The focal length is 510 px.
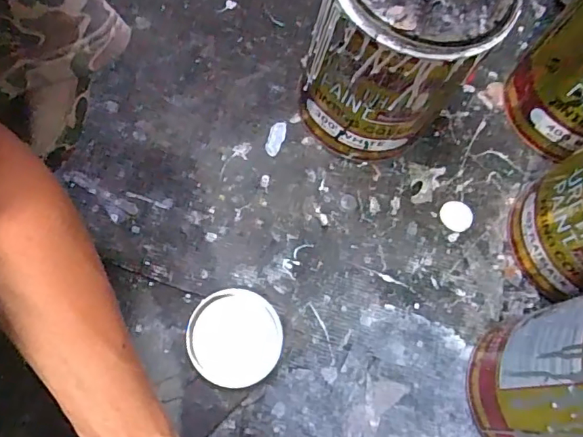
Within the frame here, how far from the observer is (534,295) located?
60.2 cm

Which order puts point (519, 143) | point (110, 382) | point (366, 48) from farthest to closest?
point (519, 143), point (366, 48), point (110, 382)

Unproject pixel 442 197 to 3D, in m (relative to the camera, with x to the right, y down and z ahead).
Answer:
(0.177, -0.026, 0.623)

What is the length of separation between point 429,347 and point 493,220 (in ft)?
0.562

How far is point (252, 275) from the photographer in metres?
0.550

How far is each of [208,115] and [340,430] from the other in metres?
0.380

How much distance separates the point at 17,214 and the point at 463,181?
1.652 feet

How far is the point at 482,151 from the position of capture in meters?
0.642

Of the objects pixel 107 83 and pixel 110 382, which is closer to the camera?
pixel 110 382

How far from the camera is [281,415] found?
519mm

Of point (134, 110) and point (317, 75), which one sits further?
point (134, 110)

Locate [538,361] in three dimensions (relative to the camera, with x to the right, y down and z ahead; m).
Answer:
(0.194, 0.113, 0.431)

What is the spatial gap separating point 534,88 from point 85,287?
53.4 cm

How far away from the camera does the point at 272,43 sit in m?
0.657

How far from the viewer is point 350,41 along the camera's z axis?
44.4cm

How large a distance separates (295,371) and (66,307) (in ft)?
0.922

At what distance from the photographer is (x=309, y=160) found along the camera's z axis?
606 millimetres

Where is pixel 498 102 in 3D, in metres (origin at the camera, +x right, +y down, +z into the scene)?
(0.259, -0.147, 0.667)

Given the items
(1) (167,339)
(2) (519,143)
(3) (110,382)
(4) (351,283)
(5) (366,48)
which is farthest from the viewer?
(2) (519,143)

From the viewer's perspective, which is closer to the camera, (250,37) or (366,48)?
(366,48)

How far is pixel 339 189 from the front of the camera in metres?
0.608

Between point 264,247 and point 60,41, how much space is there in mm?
311

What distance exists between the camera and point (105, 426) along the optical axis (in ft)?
1.097
